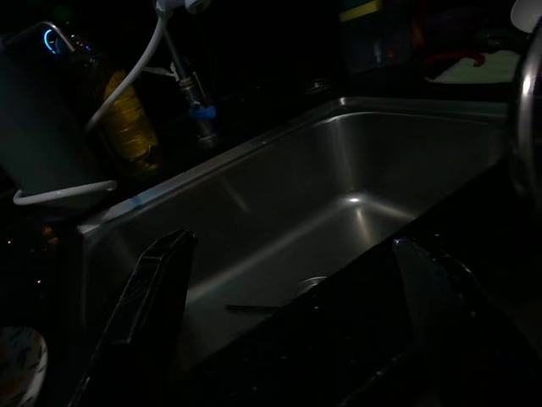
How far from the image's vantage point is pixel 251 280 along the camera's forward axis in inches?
22.43

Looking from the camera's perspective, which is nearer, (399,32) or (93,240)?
(93,240)

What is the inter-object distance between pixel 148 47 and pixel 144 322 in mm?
456

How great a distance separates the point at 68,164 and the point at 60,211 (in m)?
0.07

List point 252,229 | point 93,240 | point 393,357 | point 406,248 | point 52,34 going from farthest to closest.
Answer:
point 252,229 → point 93,240 → point 52,34 → point 393,357 → point 406,248

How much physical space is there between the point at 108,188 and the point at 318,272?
1.119ft

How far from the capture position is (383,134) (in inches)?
21.64

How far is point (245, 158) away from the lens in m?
0.56

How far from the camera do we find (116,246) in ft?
1.64

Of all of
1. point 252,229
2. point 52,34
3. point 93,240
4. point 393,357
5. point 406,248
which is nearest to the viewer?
point 406,248

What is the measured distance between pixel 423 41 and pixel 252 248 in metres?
0.49

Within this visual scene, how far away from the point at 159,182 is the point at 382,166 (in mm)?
369

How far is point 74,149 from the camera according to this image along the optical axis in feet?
1.52

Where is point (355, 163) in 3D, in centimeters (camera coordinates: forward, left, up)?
(61.2, -14.7, 6.7)

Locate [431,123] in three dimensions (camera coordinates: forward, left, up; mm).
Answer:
(464, -217, 106)

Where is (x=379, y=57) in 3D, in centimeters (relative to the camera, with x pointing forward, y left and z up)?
(65.0, -20.4, 27.6)

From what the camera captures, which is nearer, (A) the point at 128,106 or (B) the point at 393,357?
(B) the point at 393,357

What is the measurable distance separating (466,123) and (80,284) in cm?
48.7

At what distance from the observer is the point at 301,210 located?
62.4 cm

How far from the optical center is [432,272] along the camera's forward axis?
0.277 ft

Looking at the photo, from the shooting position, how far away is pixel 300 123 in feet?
1.96

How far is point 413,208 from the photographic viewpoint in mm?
552

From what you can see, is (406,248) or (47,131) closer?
(406,248)
